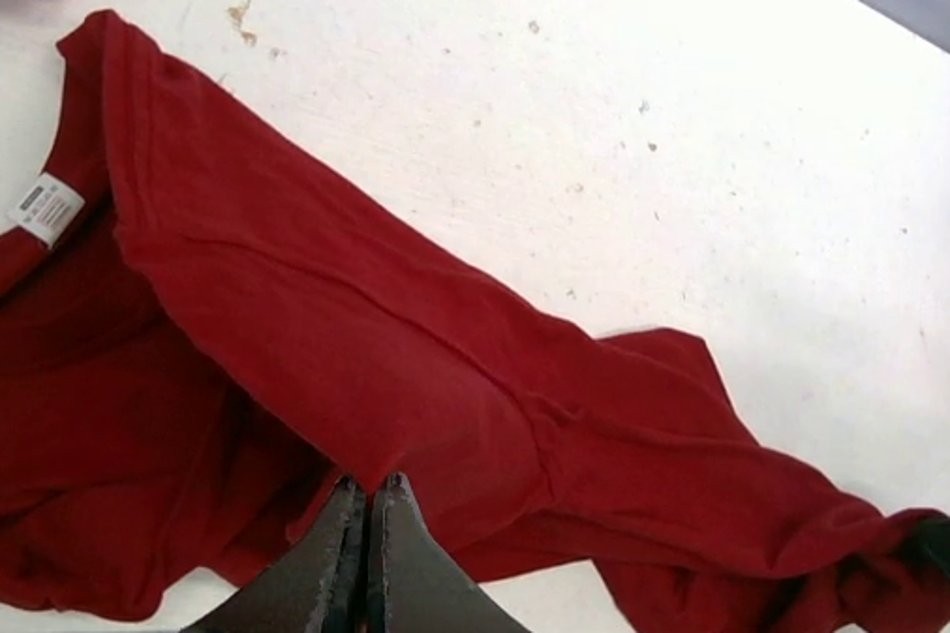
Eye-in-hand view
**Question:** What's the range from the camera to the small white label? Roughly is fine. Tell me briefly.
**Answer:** Approximately 31 centimetres.

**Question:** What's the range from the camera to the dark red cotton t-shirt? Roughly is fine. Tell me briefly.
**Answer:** Approximately 31 centimetres.

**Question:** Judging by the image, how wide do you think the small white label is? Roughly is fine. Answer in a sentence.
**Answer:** It's about 2 centimetres across.

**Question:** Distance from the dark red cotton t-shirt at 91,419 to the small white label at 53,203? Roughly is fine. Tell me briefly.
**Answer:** Somewhere around 9 centimetres.

